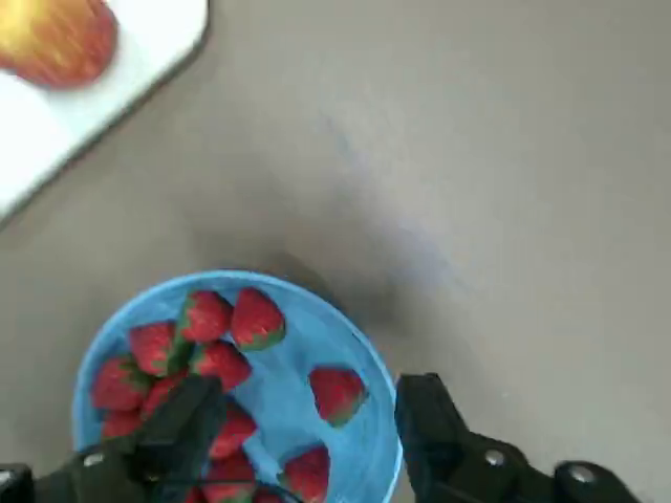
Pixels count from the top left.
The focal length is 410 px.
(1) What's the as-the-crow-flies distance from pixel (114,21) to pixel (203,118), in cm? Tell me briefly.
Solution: The real-world distance between pixel (114,21) and pixel (203,118) is approximately 7.1 centimetres.
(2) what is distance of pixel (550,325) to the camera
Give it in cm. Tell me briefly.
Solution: Relative to the camera, pixel (550,325) sits at a depth of 24.5 centimetres.
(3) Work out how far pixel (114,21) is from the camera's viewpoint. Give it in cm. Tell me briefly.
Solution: In camera coordinates, pixel (114,21) has a depth of 22.9 centimetres.
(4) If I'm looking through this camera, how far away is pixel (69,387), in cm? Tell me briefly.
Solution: Pixel (69,387) is at a depth of 26.9 centimetres.
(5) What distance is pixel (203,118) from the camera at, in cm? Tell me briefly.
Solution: From the lens, pixel (203,118) is about 24.1 centimetres away.
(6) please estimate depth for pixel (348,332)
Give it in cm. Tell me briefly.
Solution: From the viewpoint of this photo, pixel (348,332) is 23.6 centimetres away.
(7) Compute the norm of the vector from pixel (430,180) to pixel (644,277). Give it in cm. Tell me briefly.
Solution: Going straight from pixel (430,180) to pixel (644,277) covers 13.9 centimetres.
